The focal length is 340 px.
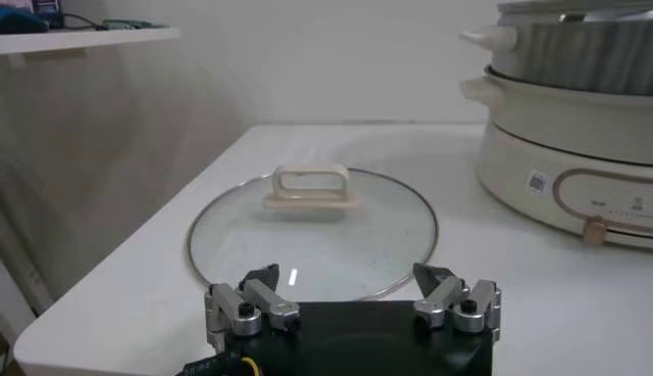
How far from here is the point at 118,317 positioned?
0.917 feet

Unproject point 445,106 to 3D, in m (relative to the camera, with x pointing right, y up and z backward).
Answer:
(0.245, 0.178, -0.707)

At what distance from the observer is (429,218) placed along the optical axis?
1.288 feet

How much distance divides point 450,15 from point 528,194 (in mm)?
430

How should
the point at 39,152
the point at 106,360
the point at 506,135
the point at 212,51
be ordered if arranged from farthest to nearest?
the point at 39,152 > the point at 212,51 > the point at 506,135 > the point at 106,360

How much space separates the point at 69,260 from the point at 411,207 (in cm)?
114.8

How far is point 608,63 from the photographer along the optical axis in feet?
0.891

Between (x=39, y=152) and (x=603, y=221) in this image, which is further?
(x=39, y=152)

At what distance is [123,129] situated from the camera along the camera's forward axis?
32.41 inches

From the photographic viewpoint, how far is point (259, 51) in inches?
27.79

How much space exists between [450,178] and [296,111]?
1.313ft

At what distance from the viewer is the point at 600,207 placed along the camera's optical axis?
0.312 metres

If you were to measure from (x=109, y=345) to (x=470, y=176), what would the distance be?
463 mm

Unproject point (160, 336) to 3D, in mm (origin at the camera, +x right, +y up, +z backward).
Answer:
(-133, -114, -261)

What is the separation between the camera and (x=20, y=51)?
1.122 ft

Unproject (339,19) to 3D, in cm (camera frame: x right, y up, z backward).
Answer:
(1.9, 33.7, -65.9)

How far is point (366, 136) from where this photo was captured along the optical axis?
0.666 m

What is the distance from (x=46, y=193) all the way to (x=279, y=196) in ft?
3.054

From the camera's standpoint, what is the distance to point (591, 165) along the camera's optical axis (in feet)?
1.003

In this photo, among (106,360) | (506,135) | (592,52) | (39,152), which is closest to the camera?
(106,360)

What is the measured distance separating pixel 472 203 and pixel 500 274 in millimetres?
130

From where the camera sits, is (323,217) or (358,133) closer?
(323,217)

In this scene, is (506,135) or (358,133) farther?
(358,133)
